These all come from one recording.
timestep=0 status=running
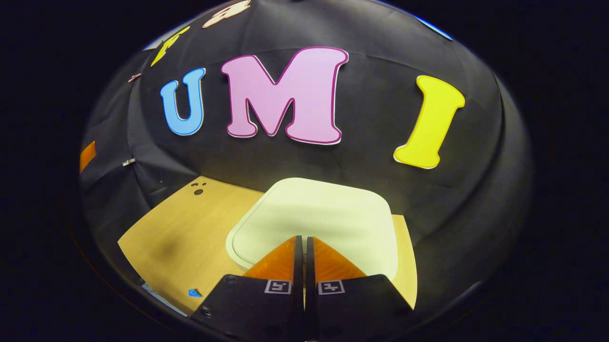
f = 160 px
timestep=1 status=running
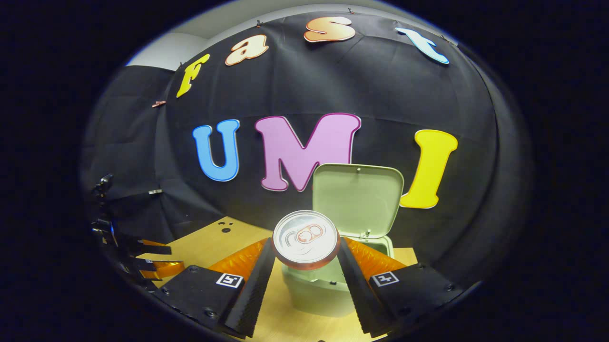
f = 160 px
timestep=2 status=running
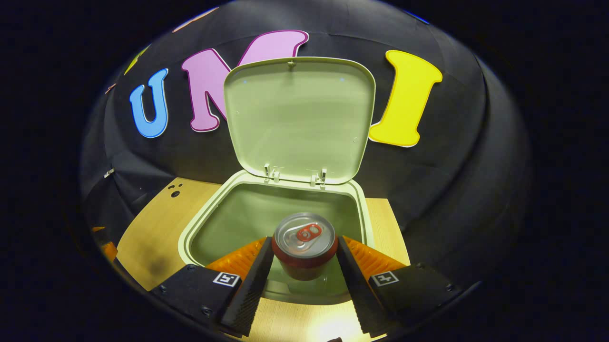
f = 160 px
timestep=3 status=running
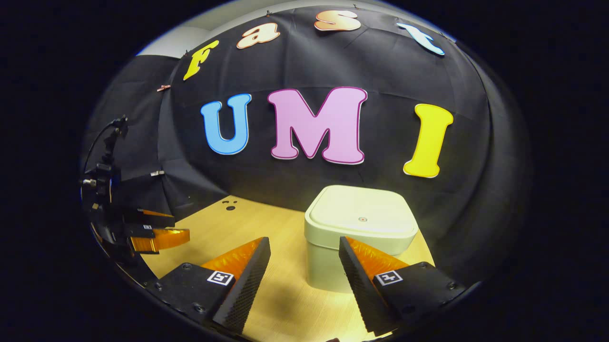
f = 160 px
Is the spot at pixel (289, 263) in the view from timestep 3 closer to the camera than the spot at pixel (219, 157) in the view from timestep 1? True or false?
True.
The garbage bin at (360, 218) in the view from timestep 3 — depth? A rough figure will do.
23 cm.
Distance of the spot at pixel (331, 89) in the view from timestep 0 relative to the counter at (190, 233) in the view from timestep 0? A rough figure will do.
66 cm.
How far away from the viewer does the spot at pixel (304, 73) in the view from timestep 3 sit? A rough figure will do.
41 cm.
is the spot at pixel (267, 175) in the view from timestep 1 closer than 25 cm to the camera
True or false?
False.
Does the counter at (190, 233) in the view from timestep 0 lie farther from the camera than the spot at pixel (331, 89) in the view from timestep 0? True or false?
True.
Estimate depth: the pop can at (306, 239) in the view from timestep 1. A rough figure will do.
12 cm.
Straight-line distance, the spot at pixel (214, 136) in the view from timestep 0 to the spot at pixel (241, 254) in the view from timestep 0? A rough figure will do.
48 cm.
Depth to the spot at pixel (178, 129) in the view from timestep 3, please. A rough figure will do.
66 cm.
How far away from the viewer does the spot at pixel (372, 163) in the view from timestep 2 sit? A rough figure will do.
39 cm.
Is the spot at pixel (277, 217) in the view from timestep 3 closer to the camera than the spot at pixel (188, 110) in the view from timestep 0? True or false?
False.
